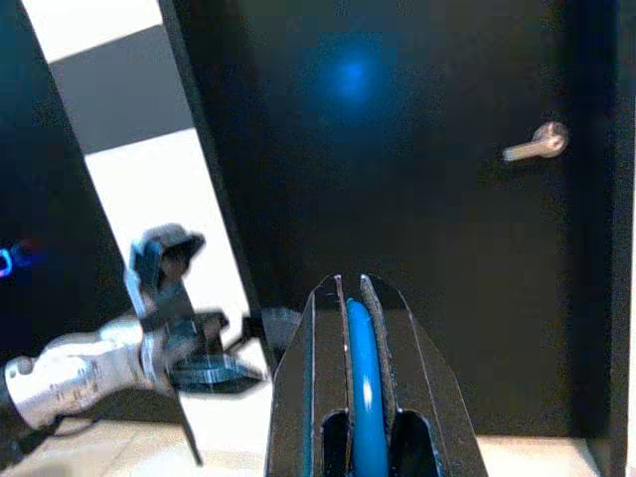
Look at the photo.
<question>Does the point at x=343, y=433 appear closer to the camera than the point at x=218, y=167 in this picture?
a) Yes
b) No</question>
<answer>a</answer>
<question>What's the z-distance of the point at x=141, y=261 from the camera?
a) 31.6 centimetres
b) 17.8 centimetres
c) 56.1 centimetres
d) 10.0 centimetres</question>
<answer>a</answer>
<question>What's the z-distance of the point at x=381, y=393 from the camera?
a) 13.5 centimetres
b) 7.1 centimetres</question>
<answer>b</answer>
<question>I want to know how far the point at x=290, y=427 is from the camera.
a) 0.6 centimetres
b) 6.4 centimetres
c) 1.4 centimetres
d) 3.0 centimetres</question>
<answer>b</answer>
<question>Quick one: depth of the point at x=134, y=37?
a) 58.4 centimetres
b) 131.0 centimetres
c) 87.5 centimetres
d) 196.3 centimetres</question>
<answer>c</answer>
